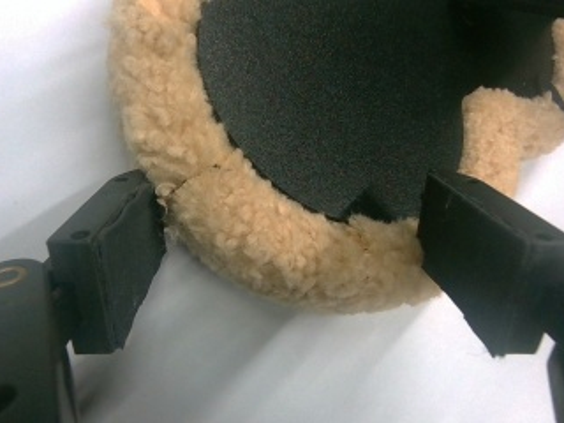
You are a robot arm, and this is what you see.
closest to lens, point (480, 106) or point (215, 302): Point (215, 302).
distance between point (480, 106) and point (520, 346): 3.5 inches.
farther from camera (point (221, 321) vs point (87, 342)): Point (221, 321).
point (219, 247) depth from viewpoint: 3.2 inches.
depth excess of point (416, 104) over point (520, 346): 2.0 inches.
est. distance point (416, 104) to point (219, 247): 3.3 inches.
